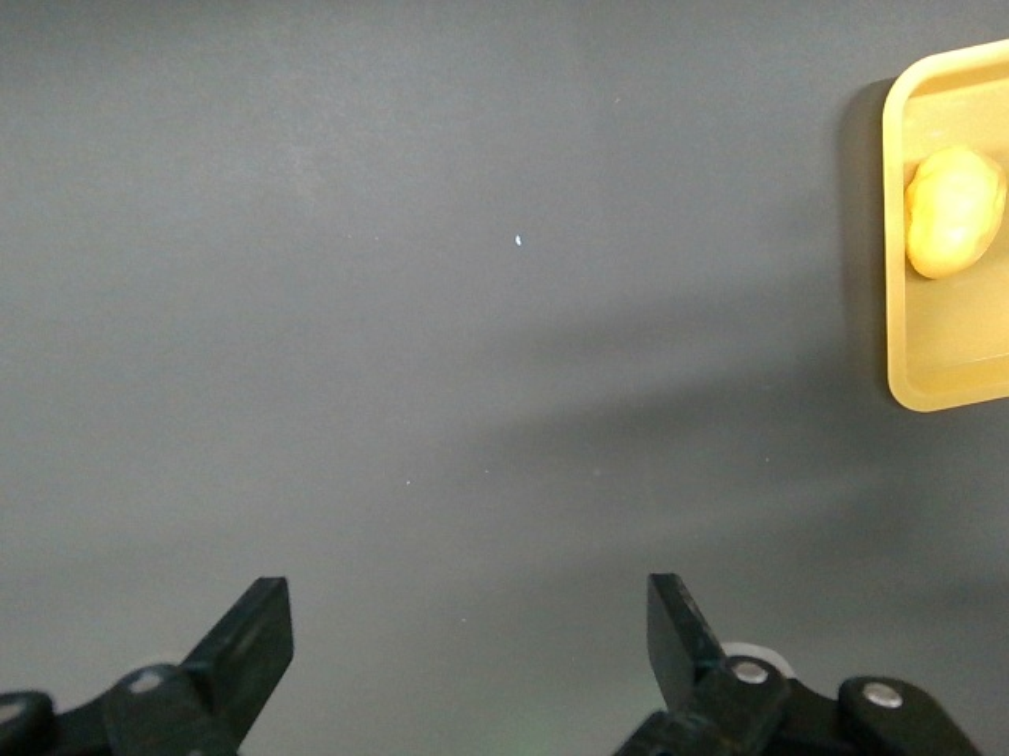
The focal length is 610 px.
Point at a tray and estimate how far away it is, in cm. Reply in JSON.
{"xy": [930, 363], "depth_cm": 50.3}
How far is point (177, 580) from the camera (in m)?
0.540
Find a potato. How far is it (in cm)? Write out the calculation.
Location: (954, 210)
Endpoints: (956, 147), (956, 273)
Apparent size = 273 − 147 = 126 px
Physical size ≈ 8.9 cm
Depth = focal length × physical size ÷ apparent size = 610 × 8.9 ÷ 126 = 43.1 cm
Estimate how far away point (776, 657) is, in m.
0.587
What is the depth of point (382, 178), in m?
0.452
